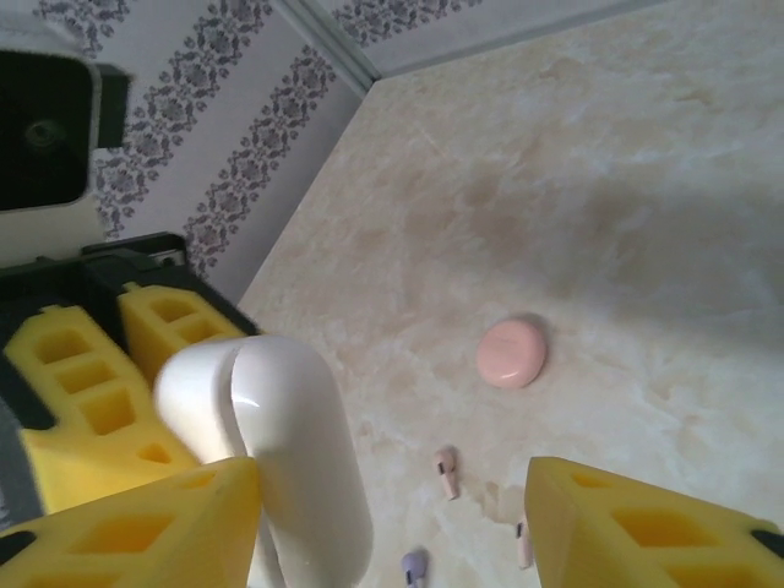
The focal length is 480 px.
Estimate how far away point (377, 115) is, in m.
0.688
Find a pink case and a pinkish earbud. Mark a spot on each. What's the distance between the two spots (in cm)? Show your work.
Pink case: pixel (513, 353), depth ~ 31.8 cm
Pinkish earbud: pixel (447, 471), depth ~ 32.1 cm
Offset across the image ~ 9.0 cm
Depth offset = 32.1 - 31.8 = 0.3 cm
Total distance = sqrt(offset across the image**2 + depth offset**2) = sqrt(9.0**2 + 0.3**2) = 9.0 cm
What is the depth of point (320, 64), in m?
0.771
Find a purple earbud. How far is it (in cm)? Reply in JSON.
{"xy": [415, 567], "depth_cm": 30.1}
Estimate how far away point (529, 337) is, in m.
0.316
